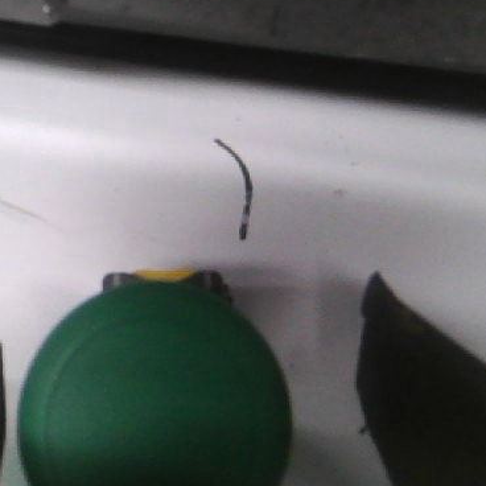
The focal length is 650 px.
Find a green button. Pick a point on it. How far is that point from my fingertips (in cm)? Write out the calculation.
Where the fingertips would meet: pixel (180, 354), depth ≈ 11.7 cm
Green button: pixel (155, 406), depth ≈ 8.8 cm
Forward = object depth − fingertip depth = 8.8 − 11.7 = -2.9 cm
Right of the fingertips ≈ -0.4 cm
Down from the fingertips ≈ -0.1 cm
Straight-line distance = √(forward² + right² + down²) = √((-2.9)² + (-0.4)² + (-0.1)²) = 2.9 cm
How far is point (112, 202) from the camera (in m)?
0.172
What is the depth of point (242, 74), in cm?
17.7
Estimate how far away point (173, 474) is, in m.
0.086
